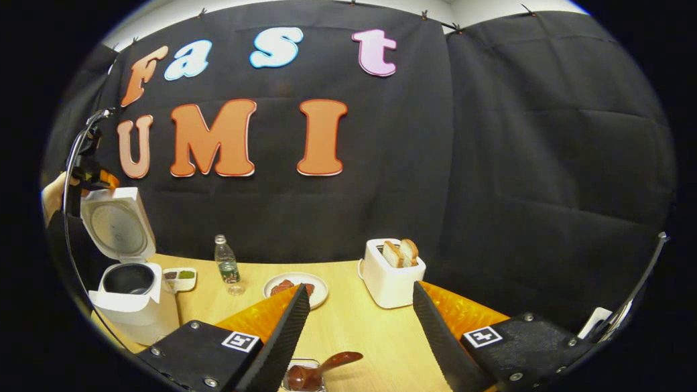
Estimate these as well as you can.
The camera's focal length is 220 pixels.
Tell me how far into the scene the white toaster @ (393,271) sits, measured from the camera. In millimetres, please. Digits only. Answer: 478
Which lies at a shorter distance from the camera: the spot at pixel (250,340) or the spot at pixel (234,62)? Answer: spot at pixel (250,340)
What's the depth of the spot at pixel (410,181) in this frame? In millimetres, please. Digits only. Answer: 857
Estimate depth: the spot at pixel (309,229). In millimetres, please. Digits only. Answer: 814
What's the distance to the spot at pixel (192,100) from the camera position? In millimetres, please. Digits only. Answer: 568
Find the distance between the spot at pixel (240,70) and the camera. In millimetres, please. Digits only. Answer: 589
